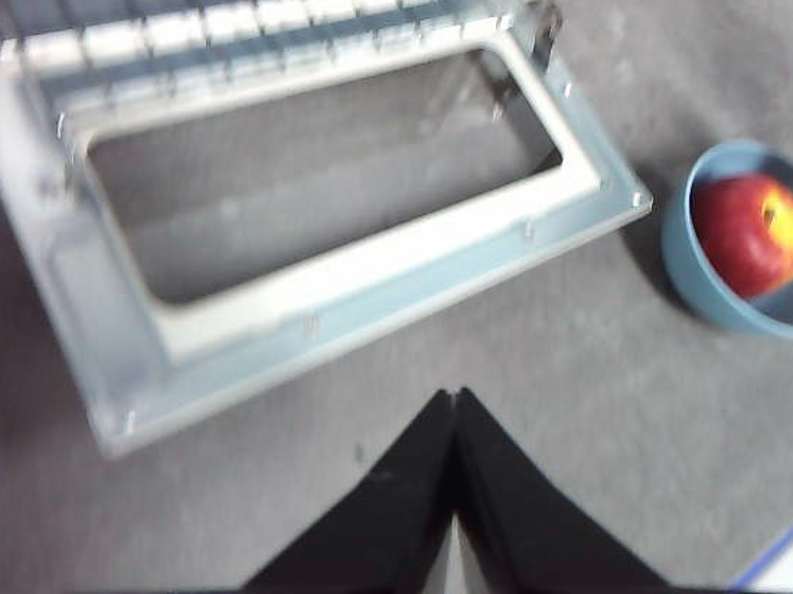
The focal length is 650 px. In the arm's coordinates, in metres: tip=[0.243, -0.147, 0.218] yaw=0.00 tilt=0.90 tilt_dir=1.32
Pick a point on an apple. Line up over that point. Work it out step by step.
Apple: at (753, 229)
Going straight down, the gripper lands at: (323, 526)
Gap right in the image ≈ 0.219 m
Gap up in the image ≈ 0.156 m
Image right, in the arm's axes = (cos(yaw), sin(yaw)) = (cos(0.00), sin(0.00)) = (1.000, 0.000)
Image up, in the arm's axes = (-sin(yaw), cos(yaw)) = (0.000, 1.000)
Move = gap right × image right + gap up × image up = 0.219 × (1.000, 0.000) + 0.156 × (0.000, 1.000) = (0.219, 0.156) m
Goal = tip + move = (0.243, -0.147) + (0.219, 0.156) = (0.462, 0.009) m
Length of the move = √(0.219² + 0.156²) = 0.269 m
Lined up already (within 0.02 m)? 0.269 ≥ 0.02, so no
